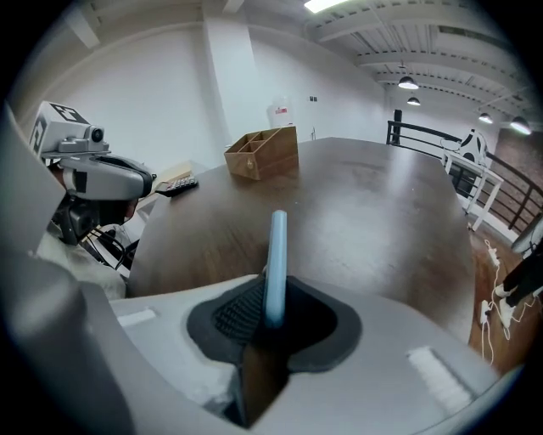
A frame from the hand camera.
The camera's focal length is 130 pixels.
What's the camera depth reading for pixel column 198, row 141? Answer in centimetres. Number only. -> 131.0
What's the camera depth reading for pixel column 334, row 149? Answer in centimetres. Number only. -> 47.9
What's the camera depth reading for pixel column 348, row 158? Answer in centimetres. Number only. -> 36.1
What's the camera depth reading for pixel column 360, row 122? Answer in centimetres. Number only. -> 274.1
